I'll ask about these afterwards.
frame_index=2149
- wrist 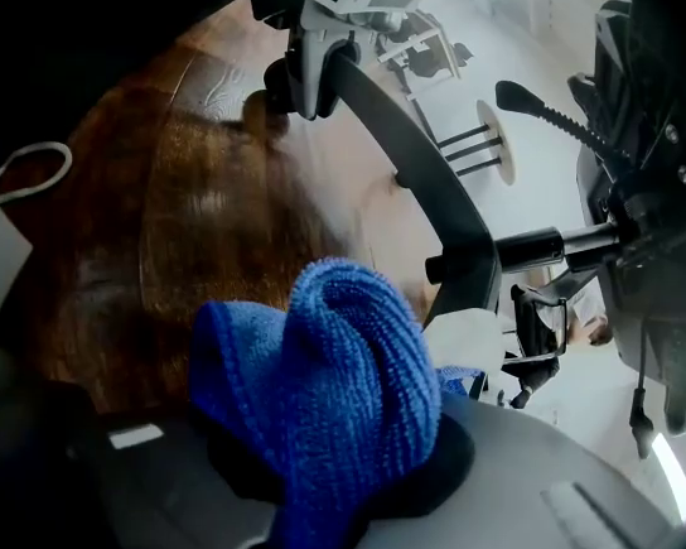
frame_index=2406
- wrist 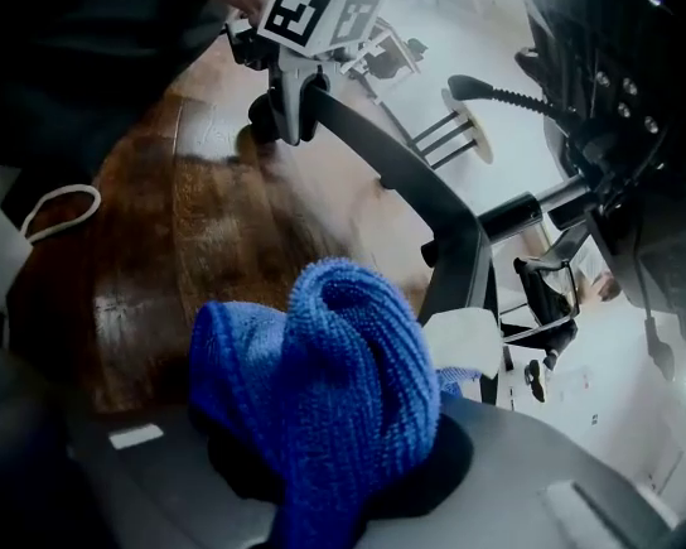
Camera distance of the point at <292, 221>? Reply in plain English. Estimated at 0.219 m.
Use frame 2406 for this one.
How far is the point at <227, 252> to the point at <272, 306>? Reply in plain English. They're about 0.062 m apart.
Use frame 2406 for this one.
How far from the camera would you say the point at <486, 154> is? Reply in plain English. 1.647 m, roughly.
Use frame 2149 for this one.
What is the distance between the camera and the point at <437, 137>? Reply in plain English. Around 2.111 m.
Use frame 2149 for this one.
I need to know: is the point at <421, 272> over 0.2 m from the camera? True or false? true
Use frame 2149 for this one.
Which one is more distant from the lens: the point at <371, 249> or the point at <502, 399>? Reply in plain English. My answer is the point at <502, 399>.
